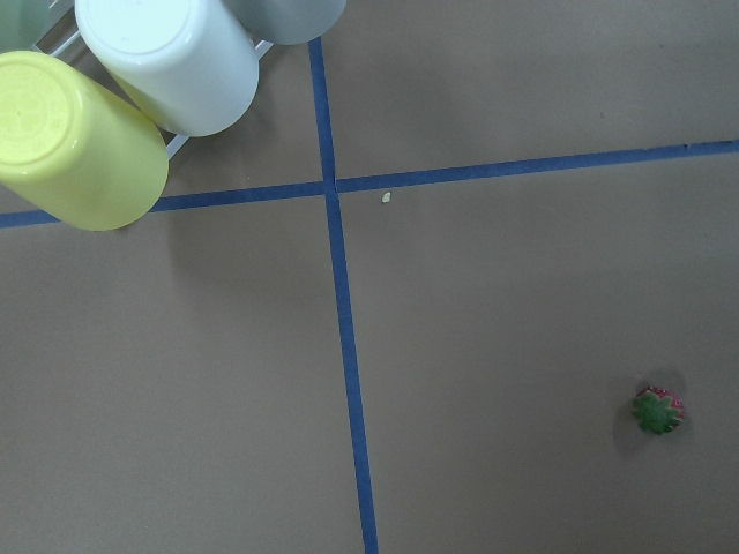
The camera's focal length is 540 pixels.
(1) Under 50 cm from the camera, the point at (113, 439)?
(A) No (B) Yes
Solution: (B)
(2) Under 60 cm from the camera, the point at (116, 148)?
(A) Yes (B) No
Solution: (A)
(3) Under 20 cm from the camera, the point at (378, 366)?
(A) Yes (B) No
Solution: (B)
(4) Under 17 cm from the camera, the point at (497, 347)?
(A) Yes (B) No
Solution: (B)
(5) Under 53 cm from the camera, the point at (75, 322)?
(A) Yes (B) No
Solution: (A)
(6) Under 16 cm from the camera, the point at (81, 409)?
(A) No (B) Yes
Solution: (A)
